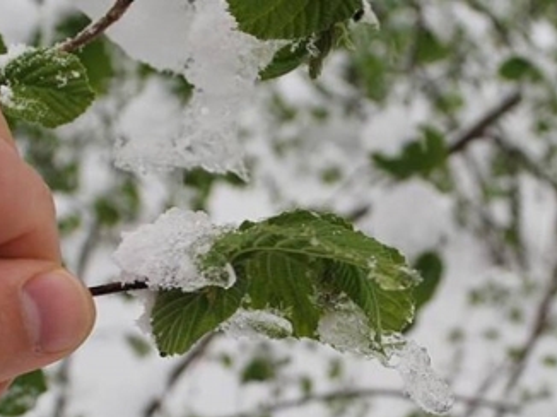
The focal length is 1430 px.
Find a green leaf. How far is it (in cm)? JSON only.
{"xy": [316, 246], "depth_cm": 23.2}
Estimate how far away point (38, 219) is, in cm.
22.5
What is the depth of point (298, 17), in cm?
25.9
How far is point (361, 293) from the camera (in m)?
0.249
